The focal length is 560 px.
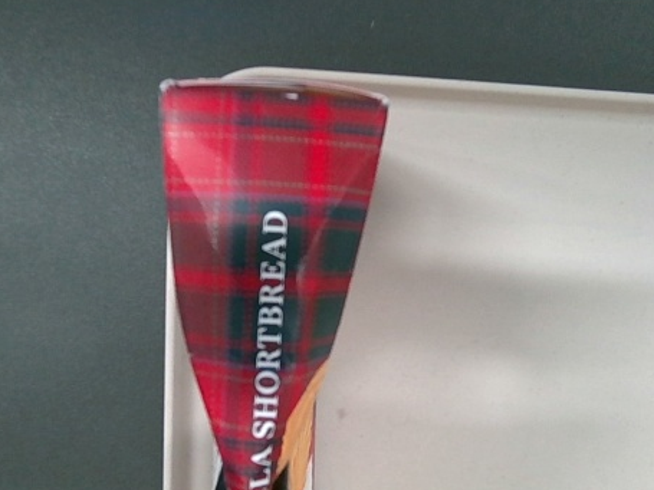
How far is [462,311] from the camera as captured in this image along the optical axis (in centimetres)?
22.6

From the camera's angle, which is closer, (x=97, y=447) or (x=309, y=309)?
(x=309, y=309)

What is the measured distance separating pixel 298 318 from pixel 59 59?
161mm

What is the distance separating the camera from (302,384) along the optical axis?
0.350ft

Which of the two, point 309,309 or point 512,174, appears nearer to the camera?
point 309,309

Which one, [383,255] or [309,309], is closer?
[309,309]

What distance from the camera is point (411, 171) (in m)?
0.222

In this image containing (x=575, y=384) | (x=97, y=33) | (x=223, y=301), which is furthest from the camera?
(x=575, y=384)

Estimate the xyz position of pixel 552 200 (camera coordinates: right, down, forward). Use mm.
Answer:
(89, -17, 227)

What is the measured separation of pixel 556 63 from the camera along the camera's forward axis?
224 mm

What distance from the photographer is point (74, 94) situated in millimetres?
207

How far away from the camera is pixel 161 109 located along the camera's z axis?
0.336 feet

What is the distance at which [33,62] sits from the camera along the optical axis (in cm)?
20.5

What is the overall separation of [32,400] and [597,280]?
233 mm

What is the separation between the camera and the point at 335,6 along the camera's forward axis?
0.215 meters

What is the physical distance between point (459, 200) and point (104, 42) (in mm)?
147

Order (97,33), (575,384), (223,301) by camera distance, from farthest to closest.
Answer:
(575,384)
(97,33)
(223,301)

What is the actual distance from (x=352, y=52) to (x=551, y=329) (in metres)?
0.135

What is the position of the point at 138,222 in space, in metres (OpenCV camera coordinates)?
(-0.073, -0.009, 0.212)

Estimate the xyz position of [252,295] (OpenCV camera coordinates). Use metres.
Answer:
(-0.014, 0.009, 0.101)

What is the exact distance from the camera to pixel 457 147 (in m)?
0.223

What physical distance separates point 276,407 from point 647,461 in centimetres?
20.7

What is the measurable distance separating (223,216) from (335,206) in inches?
0.80
